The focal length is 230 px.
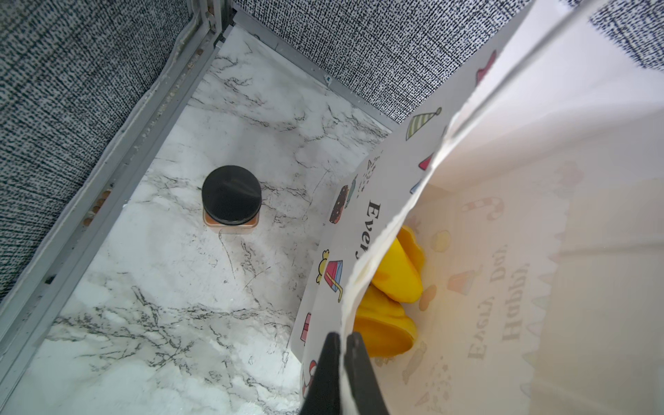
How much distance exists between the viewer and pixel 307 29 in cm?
33.1

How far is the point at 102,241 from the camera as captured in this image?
8.75 inches

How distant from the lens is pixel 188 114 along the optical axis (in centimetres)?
26.9

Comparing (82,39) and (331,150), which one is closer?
(82,39)

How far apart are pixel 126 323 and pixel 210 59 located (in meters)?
0.293

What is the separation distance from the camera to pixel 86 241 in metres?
0.231

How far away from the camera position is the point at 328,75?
1.219 ft

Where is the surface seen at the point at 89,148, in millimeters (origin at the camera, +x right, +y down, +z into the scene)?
(-277, -64, 259)

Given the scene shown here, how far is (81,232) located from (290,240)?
0.212 metres

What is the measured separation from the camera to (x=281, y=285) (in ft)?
0.919

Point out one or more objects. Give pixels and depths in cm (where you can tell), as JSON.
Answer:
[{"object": "black-lidded spice jar", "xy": [231, 195], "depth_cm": 17.6}, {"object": "bag", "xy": [503, 251]}]

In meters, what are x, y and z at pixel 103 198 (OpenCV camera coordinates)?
(-0.258, -0.011, 0.256)

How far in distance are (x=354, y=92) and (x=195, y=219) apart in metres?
0.298

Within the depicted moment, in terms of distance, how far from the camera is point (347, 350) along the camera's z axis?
0.265ft

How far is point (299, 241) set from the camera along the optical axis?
29.7 cm

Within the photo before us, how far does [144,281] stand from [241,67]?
259 millimetres

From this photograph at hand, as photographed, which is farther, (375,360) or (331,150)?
(331,150)

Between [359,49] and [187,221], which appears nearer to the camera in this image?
[187,221]
